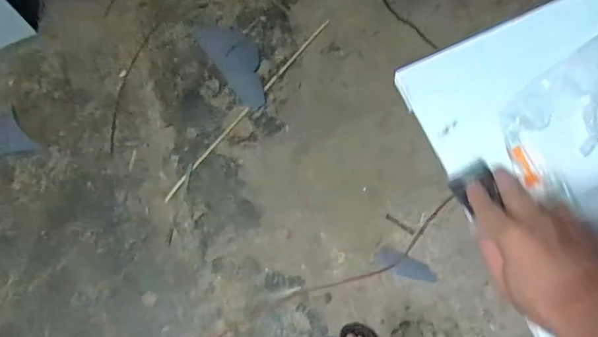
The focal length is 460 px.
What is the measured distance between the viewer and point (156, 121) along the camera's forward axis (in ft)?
4.727

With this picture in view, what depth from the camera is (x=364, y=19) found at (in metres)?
1.465

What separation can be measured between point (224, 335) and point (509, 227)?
106.0cm

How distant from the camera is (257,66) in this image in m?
1.468

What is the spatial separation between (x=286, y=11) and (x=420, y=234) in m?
0.838

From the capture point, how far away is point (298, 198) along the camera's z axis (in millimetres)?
1348

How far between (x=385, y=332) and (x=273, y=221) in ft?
1.423

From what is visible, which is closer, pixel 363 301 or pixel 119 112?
pixel 363 301

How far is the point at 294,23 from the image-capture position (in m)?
1.504

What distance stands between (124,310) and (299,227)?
563 millimetres

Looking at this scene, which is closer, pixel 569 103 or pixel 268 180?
pixel 569 103

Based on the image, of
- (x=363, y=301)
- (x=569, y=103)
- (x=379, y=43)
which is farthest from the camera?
(x=379, y=43)

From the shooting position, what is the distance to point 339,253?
131.2cm

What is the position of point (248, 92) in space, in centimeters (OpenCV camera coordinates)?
(-16.0, -23.9, 144.4)

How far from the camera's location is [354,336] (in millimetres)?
1207

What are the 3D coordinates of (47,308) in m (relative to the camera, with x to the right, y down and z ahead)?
(-0.737, 0.411, 1.338)

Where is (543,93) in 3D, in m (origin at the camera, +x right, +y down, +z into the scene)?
(0.246, -0.075, 0.459)

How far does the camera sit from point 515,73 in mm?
465

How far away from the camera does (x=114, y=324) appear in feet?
4.322

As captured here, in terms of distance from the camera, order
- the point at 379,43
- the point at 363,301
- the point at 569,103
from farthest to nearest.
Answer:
the point at 379,43 → the point at 363,301 → the point at 569,103

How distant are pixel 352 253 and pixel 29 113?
1114 millimetres

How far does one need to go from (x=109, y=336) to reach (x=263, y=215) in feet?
1.830
